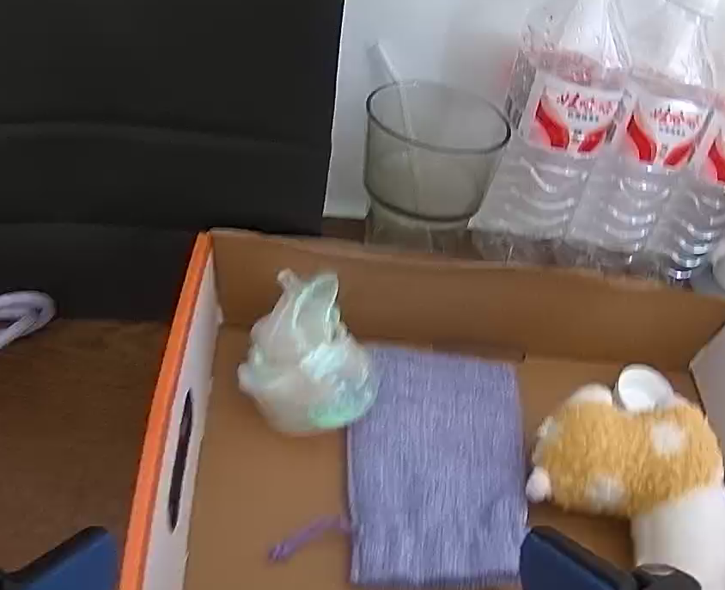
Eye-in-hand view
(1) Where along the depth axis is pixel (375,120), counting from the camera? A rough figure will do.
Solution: 35 cm
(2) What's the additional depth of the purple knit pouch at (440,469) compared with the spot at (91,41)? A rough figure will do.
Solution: 5 cm
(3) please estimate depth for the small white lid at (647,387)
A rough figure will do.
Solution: 36 cm
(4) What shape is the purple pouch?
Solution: roughly rectangular
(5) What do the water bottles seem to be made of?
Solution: clear plastic
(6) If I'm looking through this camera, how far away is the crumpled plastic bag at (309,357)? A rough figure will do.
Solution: 29 cm
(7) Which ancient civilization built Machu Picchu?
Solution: the Inca
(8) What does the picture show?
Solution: An open cardboard box holds a purple drawstring pouch, a shiny translucent bundle and a fuzzy yellow and white plush item, with a glass and water bottles behind it.
